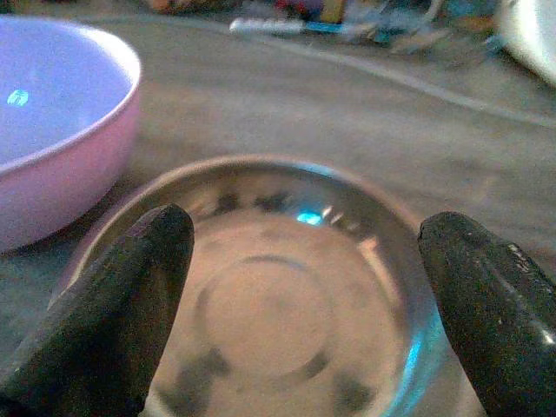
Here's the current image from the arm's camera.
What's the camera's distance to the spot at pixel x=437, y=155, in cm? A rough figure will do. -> 22
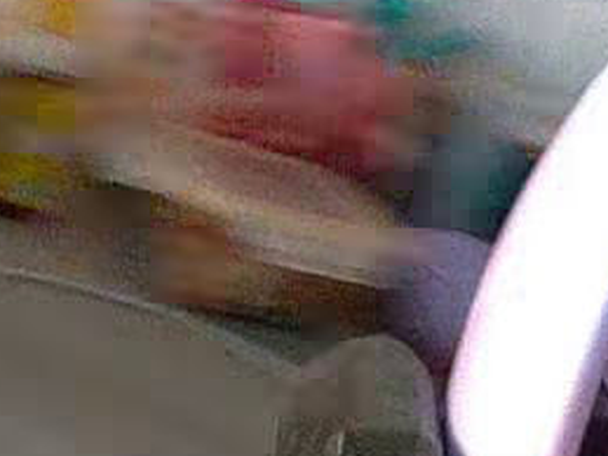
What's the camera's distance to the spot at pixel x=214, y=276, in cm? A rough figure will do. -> 51
